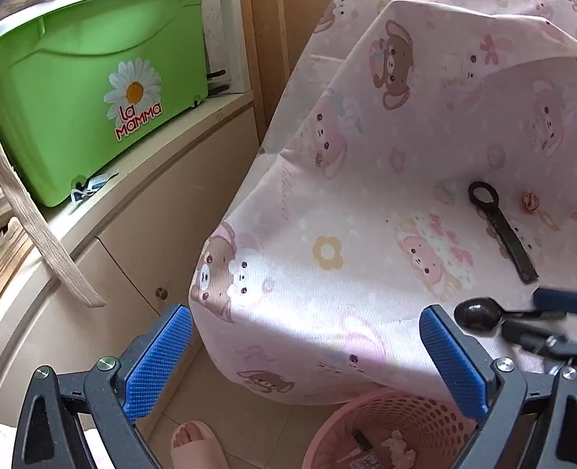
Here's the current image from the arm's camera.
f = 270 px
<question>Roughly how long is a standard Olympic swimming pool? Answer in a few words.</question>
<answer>50 metres</answer>
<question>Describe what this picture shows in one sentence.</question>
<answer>A gripper with blue pads reaches toward a table covered with a pink animal-print cloth, where black utensils lie, with a green box on a cabinet to the left and a pink basket below.</answer>
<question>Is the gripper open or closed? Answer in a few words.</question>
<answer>It is open.</answer>
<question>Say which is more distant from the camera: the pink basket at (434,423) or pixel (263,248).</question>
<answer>The pink basket at (434,423).</answer>
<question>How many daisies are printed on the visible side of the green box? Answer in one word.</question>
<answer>One</answer>
